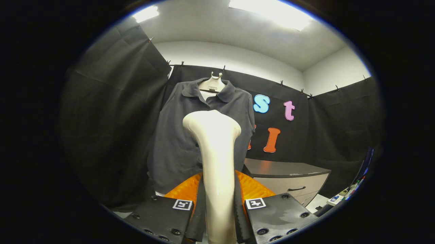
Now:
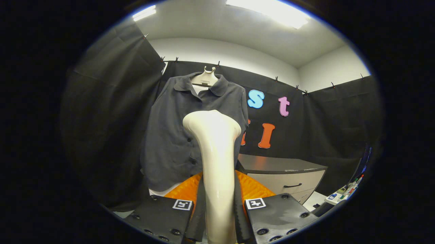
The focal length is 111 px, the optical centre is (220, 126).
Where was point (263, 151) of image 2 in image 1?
[269, 156]
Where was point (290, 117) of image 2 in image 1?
[295, 121]
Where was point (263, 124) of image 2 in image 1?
[269, 129]
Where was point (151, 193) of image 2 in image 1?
[156, 194]
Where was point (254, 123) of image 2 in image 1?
[259, 127]
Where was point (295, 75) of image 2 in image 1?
[300, 79]
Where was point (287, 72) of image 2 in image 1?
[292, 76]
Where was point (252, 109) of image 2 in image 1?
[258, 114]
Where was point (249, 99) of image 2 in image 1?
[255, 103]
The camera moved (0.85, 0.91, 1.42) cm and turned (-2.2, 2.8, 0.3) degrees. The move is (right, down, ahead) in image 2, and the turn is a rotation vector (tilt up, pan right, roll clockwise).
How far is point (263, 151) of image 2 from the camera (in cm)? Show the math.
Match in image 1: (269, 156)
Lens distortion: too large to triangulate
Depth ≈ 118.3 cm
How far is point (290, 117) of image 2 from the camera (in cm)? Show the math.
Match in image 1: (295, 121)
Lens distortion: too large to triangulate
Depth ≈ 125.6 cm
